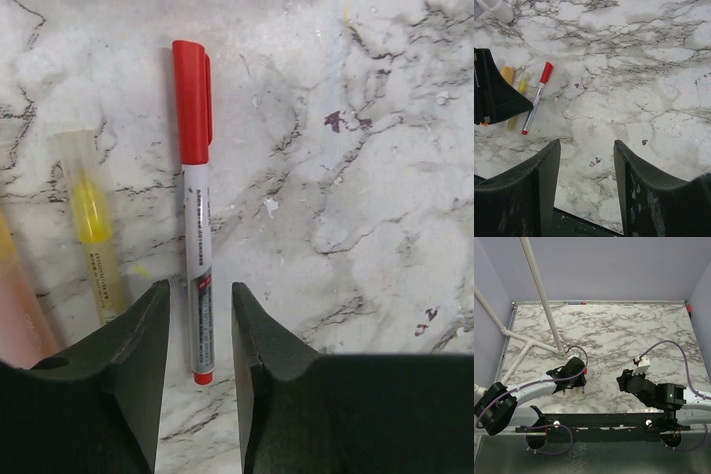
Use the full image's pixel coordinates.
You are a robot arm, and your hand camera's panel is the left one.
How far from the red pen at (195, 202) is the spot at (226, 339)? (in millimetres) 71
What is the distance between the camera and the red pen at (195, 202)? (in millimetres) 150
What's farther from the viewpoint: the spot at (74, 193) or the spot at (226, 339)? spot at (226, 339)
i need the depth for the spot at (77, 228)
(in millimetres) 136
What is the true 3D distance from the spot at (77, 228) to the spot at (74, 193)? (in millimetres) 13
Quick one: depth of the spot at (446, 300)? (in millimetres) 236
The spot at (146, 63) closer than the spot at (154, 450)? No.
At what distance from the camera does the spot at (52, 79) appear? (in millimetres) 127
